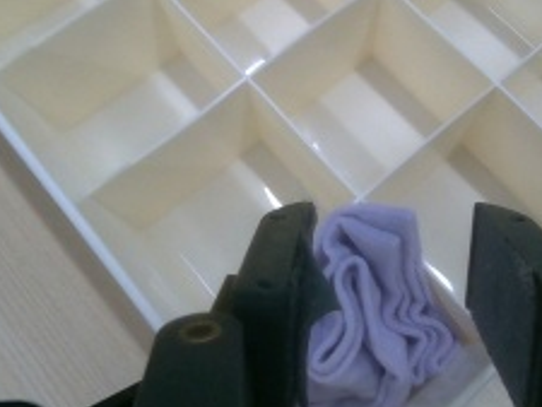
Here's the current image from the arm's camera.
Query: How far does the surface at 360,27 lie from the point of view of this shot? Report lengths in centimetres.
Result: 20.5 centimetres or so.
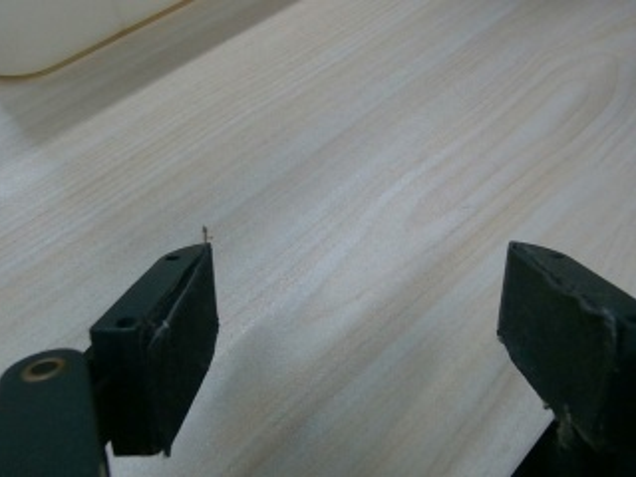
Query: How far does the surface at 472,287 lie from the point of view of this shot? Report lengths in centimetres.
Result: 13.2 centimetres or so.
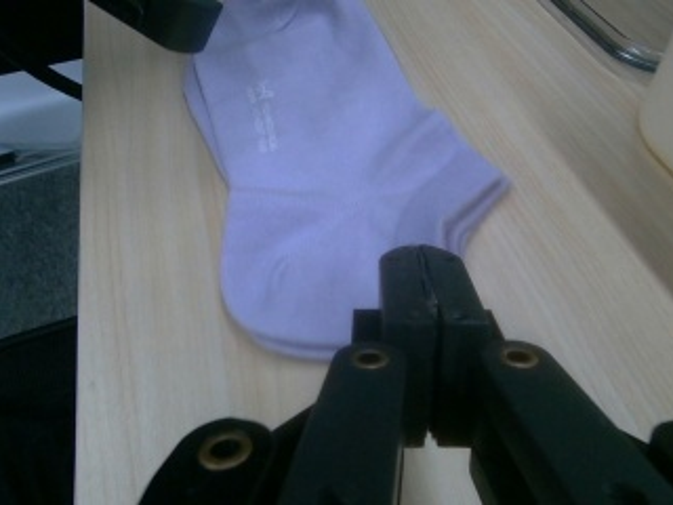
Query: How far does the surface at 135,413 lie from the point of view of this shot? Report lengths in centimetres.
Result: 13.5 centimetres or so.
